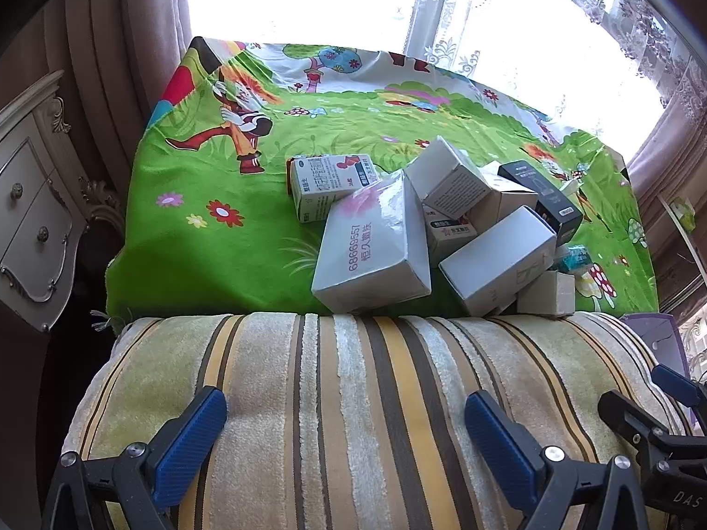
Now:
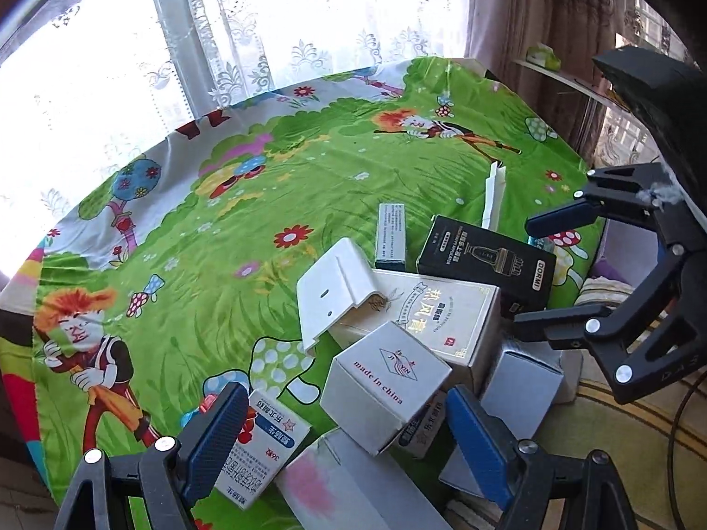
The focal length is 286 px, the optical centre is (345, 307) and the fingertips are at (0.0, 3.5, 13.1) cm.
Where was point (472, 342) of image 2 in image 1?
[509, 190]
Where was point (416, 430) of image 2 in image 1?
[445, 226]
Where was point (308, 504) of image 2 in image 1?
[349, 209]
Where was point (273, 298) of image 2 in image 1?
[396, 157]
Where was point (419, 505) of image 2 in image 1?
[424, 245]
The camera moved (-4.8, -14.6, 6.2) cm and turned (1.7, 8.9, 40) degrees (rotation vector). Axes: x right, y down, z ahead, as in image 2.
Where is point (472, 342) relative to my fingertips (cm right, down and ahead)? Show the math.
Same point in image 1: (509, 190)
Lens distortion: too large to triangulate
Estimated depth ≈ 12.6 cm
Right of the camera ≈ 6.0 cm
Down from the camera ≈ 1.7 cm
Offset = (right, down, depth) − fingertips = (6.0, 1.7, 12.6) − (0.0, 3.5, 13.1) = (6.0, -1.8, -0.5) cm
Between the fingers? no
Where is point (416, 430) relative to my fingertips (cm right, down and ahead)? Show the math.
Same point in image 1: (445, 226)
Lens distortion: too large to triangulate
Estimated depth ≈ 14.5 cm
Right of the camera ≈ 3.9 cm
Down from the camera ≈ 6.8 cm
Offset = (right, down, depth) − fingertips = (3.9, 6.8, 14.5) − (0.0, 3.5, 13.1) = (3.9, 3.3, 1.4) cm
Between the fingers? no
